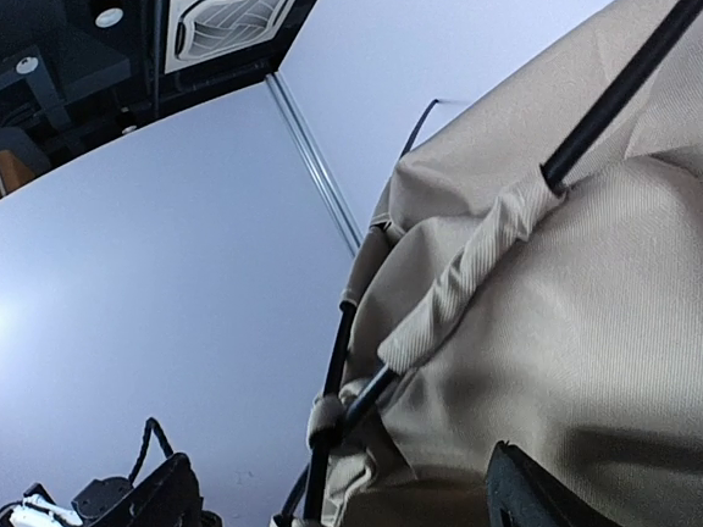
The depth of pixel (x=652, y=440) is 88 millimeters.
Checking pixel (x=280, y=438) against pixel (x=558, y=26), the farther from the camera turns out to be pixel (x=280, y=438).
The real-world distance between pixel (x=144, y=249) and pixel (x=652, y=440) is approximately 795 millimeters.
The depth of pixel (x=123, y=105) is 2922 millimeters.
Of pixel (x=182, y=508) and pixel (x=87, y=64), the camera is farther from pixel (x=87, y=64).
